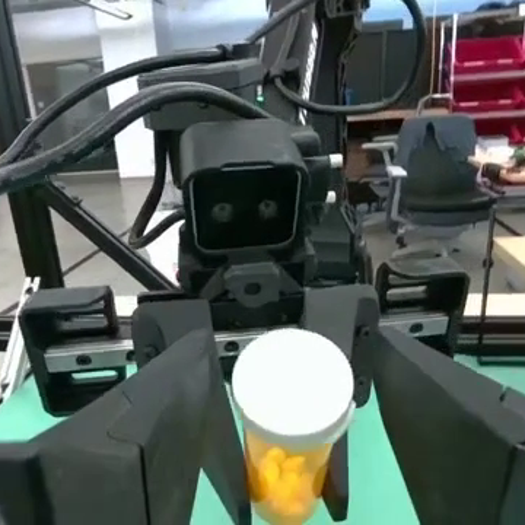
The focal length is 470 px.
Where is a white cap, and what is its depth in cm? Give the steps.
Position in the image: (293, 374)
Edges: (232, 388), (353, 388)
Size in pixels = 353 − 232 = 121 px
True size ≈ 2.6 cm
Depth = focal length × true size / size in pixels = 470 × 2.6 / 121 = 10.1 cm
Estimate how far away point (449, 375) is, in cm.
7.8
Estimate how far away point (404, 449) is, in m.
0.09
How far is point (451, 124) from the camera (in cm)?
292.2
